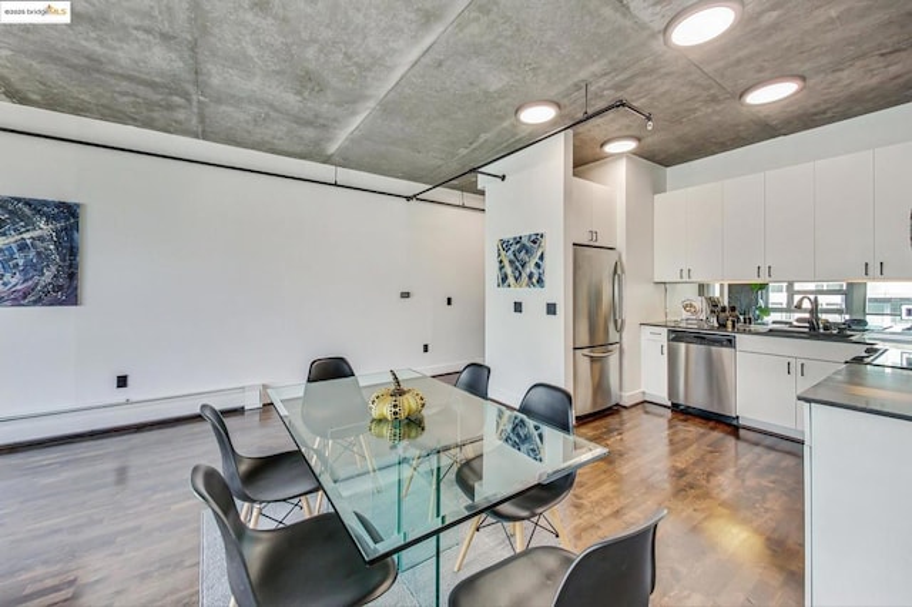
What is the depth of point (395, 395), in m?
2.01
